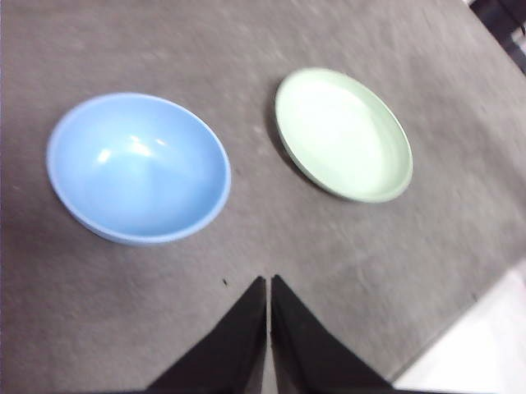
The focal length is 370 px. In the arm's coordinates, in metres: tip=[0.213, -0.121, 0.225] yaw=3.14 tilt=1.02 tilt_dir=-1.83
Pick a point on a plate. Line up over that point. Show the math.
Plate: at (344, 134)
Where the gripper would land: (169, 384)
Gap right in the image ≈ 0.185 m
Gap up in the image ≈ 0.308 m
Image right, in the arm's axes = (cos(yaw), sin(yaw)) = (cos(3.14), sin(3.14)) = (-1.000, 0.002)
Image up, in the arm's axes = (-sin(yaw), cos(yaw)) = (-0.002, -1.000)
Move = gap right × image right + gap up × image up = 0.185 × (-1.000, 0.002) + 0.308 × (-0.002, -1.000) = (-0.186, -0.308) m
Goal = tip + move = (0.213, -0.121) + (-0.186, -0.308) = (0.027, -0.429) m
Length of the move = √((-0.186)² + (-0.308)²) = 0.360 m
Lined up before moving (within 0.02 m)? 0.360 ≥ 0.02, so no
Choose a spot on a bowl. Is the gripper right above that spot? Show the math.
Bowl: at (138, 167)
Where the gripper would land: (169, 384)
Gap right in the image ≈ -0.057 m
Gap up in the image ≈ 0.172 m
Image right, in the arm's axes = (cos(yaw), sin(yaw)) = (cos(3.14), sin(3.14)) = (-1.000, 0.002)
Image up, in the arm's axes = (-sin(yaw), cos(yaw)) = (-0.002, -1.000)
Move = gap right × image right + gap up × image up = -0.057 × (-1.000, 0.002) + 0.172 × (-0.002, -1.000) = (0.057, -0.172) m
Goal = tip + move = (0.213, -0.121) + (0.057, -0.172) = (0.270, -0.293) m
Length of the move = √(0.057² + (-0.172)²) = 0.181 m
Lined up (within 0.02 m)? 0.181 ≥ 0.02, so no
